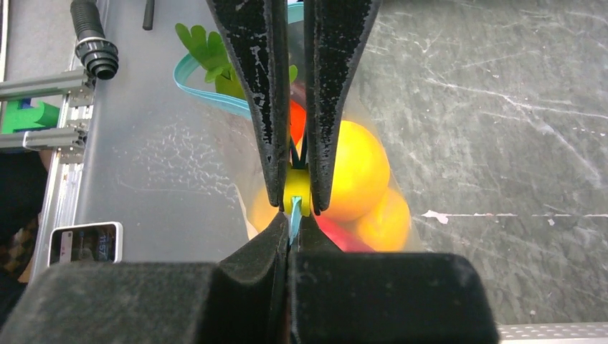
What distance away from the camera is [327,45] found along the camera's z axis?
66 millimetres

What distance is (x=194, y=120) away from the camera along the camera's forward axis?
54.2cm

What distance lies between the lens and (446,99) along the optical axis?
44.2 cm

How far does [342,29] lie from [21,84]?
87.1 centimetres

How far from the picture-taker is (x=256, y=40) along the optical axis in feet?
0.21

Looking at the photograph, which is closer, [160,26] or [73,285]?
[73,285]

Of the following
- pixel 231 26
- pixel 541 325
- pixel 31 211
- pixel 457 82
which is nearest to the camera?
pixel 231 26

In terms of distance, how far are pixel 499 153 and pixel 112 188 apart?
632mm

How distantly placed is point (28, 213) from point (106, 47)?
1.719ft

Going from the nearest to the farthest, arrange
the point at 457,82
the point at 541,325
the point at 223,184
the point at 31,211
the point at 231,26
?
the point at 231,26, the point at 541,325, the point at 457,82, the point at 223,184, the point at 31,211

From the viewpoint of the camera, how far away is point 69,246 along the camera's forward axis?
0.55 m

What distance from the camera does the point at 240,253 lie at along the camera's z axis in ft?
0.28

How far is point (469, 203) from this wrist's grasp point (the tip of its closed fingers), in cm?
34.0

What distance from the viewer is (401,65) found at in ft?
1.54

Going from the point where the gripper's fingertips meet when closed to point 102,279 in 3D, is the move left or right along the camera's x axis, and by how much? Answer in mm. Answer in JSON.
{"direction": "left", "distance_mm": 16}

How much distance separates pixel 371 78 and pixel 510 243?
0.29 metres

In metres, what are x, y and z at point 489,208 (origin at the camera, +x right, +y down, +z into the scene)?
(0.234, 0.049, 0.402)

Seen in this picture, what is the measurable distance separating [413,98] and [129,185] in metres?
0.50

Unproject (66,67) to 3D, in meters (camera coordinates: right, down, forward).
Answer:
(-0.527, -0.223, 0.667)

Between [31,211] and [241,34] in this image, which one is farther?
[31,211]

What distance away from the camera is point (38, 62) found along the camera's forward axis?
696mm

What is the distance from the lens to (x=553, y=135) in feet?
1.31

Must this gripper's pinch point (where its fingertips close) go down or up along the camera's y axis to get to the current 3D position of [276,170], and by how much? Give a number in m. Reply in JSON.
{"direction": "up", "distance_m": 0.019}

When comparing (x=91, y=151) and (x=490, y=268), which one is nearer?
(x=490, y=268)

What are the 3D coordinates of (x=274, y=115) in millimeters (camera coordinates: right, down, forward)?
(-9, -14, 79)

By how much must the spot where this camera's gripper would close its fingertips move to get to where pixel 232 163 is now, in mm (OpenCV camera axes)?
(-119, -30, 357)

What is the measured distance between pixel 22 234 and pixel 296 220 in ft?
3.32
